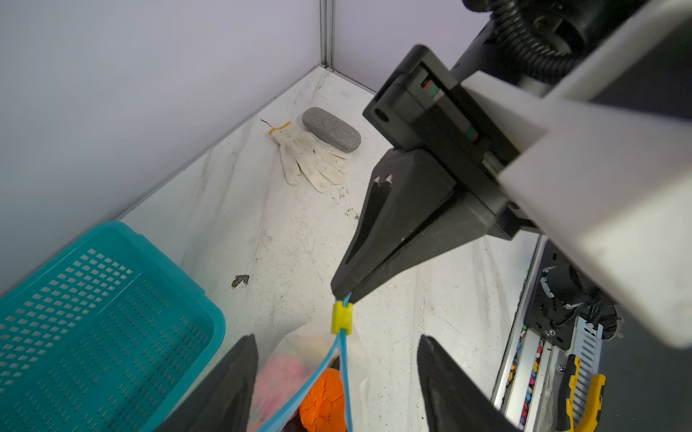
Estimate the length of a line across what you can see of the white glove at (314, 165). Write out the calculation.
Physical span ≈ 17.1 cm
Endpoints: (279, 147), (343, 181)
Span in pixels = √((343 − 279)² + (181 − 147)²) = 72 px
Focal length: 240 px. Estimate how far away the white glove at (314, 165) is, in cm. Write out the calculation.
Distance from the camera = focal length × physical span ÷ span in pixels = 240 × 17.1 ÷ 72 = 57.0 cm
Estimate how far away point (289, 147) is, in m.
0.575
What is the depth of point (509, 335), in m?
0.423
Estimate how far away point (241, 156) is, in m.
0.571
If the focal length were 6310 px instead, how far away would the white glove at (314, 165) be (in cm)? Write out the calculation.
Distance from the camera = focal length × physical span ÷ span in pixels = 6310 × 17.1 ÷ 72 = 1498.6 cm
